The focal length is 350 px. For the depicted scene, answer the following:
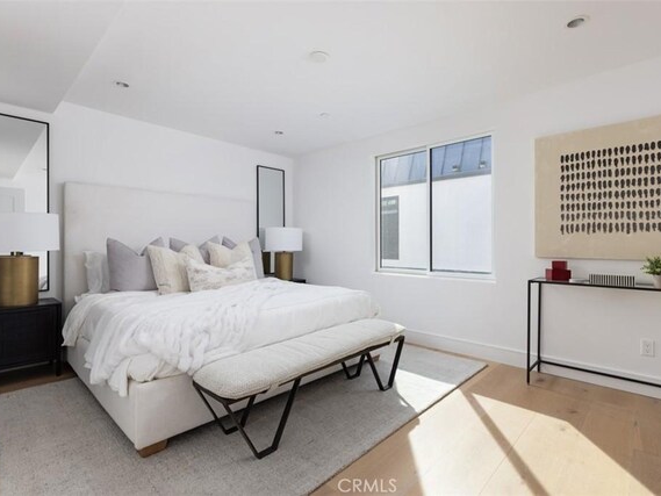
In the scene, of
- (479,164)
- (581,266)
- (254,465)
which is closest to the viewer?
(254,465)

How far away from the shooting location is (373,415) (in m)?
2.28

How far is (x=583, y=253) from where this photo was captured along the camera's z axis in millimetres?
2735

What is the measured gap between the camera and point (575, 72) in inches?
104

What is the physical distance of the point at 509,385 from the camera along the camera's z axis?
9.00 ft

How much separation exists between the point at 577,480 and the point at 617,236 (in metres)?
1.80

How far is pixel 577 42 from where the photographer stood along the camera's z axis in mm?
2251

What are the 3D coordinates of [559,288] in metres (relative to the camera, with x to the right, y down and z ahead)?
(1.92, 0.34, 2.90)

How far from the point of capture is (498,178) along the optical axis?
3.26m

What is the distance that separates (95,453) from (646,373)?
3.58 m

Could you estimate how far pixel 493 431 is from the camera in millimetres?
2082

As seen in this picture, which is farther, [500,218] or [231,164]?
[231,164]

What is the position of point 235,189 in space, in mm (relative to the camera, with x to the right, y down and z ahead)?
(-1226, -751, 4637)

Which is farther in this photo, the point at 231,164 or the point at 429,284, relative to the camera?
the point at 231,164

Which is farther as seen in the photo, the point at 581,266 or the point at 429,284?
the point at 429,284

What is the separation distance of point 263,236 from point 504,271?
304cm

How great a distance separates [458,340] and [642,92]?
8.24 feet

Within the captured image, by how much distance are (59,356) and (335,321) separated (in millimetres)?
2315

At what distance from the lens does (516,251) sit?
315 centimetres

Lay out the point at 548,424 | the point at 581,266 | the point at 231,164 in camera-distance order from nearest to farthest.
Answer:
the point at 548,424, the point at 581,266, the point at 231,164

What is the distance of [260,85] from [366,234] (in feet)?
6.96

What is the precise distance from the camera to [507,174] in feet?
10.5

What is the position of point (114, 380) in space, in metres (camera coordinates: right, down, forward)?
(-1.15, 0.71, 1.94)
